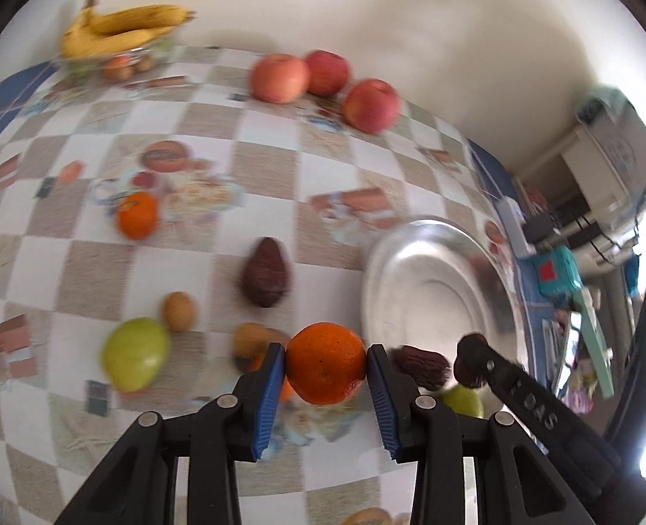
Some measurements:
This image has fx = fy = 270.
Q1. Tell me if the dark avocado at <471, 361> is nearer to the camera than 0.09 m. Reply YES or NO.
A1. NO

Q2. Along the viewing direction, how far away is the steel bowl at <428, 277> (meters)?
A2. 0.276 m

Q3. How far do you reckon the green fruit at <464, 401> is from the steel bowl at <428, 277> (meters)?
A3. 0.134 m

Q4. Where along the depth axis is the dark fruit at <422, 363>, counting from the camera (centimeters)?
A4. 20.5 cm

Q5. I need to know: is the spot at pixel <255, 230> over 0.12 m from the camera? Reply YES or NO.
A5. YES

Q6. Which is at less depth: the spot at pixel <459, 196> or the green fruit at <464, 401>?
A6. the green fruit at <464, 401>

